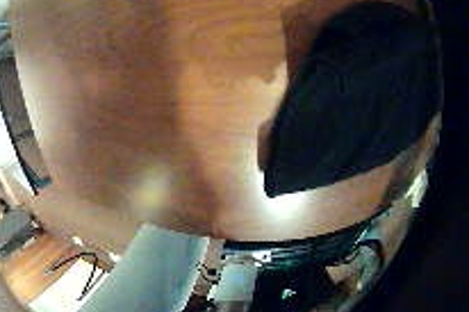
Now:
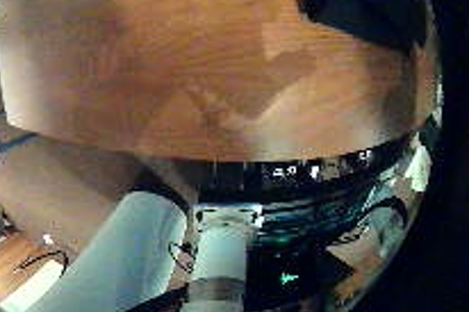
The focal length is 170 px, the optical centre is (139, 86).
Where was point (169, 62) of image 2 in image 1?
[212, 190]
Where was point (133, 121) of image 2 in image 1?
[177, 217]
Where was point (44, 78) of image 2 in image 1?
[90, 169]
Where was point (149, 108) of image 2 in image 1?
[191, 212]
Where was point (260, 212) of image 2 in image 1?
[269, 253]
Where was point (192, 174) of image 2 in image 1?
hidden
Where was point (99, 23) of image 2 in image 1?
[145, 149]
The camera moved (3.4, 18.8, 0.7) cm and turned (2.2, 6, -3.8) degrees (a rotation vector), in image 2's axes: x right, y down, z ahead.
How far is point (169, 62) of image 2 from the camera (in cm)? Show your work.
Same point in image 1: (212, 190)
Lens distortion: too large to triangulate
Depth by eye ≈ 20.0 cm
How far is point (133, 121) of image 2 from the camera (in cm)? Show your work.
Same point in image 1: (177, 217)
Lens distortion: too large to triangulate
Depth by eye ≈ 23.3 cm
